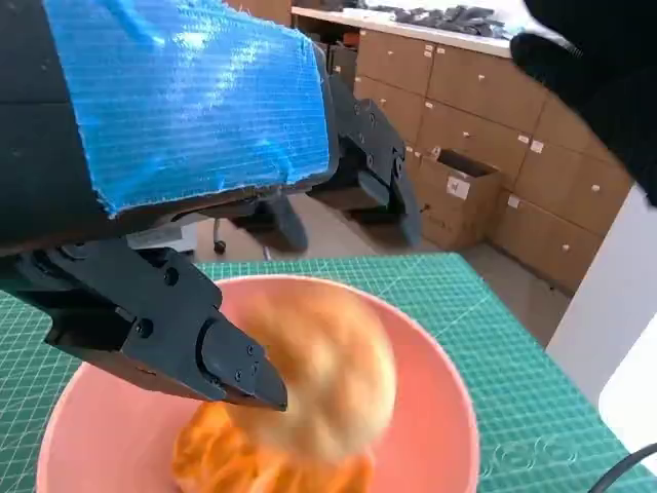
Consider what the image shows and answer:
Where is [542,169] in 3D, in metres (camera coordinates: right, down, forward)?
(0.855, -0.314, 1.587)

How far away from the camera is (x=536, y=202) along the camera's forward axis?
1.64 m

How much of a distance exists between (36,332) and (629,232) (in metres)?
0.97

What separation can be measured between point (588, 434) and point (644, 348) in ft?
2.26

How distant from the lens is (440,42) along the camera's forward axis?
1854mm

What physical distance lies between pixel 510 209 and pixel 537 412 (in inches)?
62.15

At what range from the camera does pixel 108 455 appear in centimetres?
19.0

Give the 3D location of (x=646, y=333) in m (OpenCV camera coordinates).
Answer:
(0.650, 0.171, 0.812)

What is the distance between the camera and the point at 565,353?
96.6 cm

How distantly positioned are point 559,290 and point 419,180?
29.21 inches

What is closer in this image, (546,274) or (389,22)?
(546,274)

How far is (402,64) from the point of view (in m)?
2.06

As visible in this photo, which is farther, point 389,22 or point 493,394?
point 389,22

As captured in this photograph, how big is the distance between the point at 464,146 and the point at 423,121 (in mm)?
280

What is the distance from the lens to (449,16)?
2102 mm

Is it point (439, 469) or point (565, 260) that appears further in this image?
point (565, 260)

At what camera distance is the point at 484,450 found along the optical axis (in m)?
0.29

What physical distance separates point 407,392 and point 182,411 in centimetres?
13.8

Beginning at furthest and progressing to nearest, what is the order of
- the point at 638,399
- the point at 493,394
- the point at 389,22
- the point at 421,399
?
the point at 389,22 → the point at 638,399 → the point at 493,394 → the point at 421,399

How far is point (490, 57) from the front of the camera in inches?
65.85

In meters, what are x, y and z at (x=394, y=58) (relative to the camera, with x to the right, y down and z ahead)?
(0.354, -1.002, 2.101)

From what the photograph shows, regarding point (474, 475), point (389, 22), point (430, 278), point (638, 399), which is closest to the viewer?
point (474, 475)

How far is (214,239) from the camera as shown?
1.62 metres
